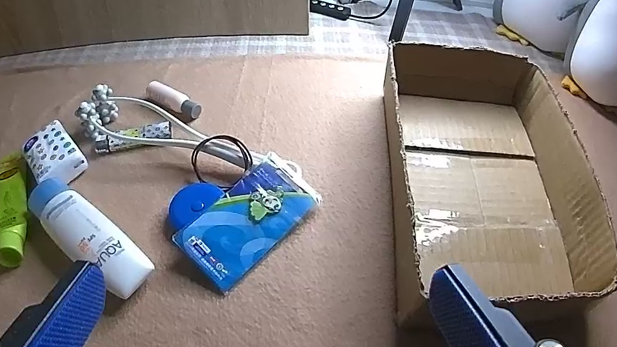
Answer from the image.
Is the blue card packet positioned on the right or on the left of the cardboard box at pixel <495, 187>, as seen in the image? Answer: left
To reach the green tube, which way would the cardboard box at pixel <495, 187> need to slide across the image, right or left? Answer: left
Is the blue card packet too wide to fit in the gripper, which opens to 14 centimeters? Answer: no
